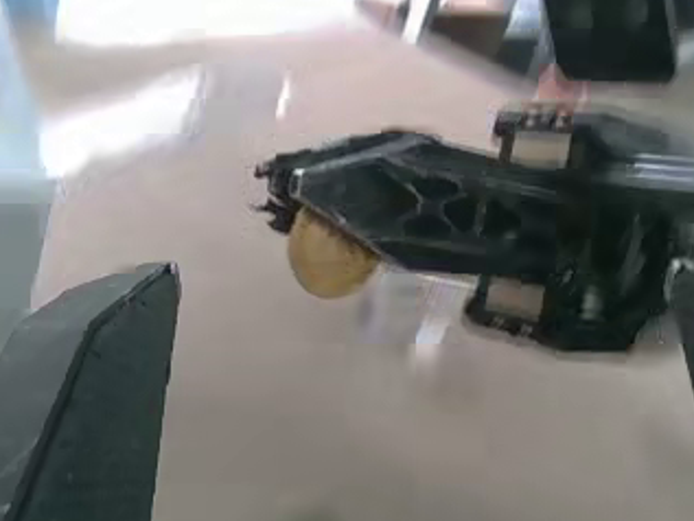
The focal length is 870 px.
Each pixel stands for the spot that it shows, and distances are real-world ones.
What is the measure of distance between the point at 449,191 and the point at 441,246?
0.039 feet

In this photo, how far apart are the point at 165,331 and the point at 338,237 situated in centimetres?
8.6

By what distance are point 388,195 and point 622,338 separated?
0.069 m

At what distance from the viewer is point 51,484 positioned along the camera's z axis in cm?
6.2

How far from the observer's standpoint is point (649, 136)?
8.07 inches

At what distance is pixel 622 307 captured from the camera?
0.200 meters

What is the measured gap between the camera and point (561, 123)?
0.672ft

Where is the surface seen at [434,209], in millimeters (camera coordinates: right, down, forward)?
(18, -11, 180)

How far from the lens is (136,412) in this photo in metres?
0.084

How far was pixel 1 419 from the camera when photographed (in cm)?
6.5

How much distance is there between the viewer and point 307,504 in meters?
0.261

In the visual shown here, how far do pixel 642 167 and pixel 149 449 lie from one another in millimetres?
145

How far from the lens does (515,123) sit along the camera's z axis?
21.6 centimetres

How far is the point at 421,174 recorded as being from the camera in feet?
0.577

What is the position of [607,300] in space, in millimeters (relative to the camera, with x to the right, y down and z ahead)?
(61, 10, 200)

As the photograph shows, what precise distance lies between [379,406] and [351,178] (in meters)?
0.169

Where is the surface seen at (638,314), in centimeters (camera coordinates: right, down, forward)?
(6.8, 1.3, 20.0)

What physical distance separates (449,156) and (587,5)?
0.246ft
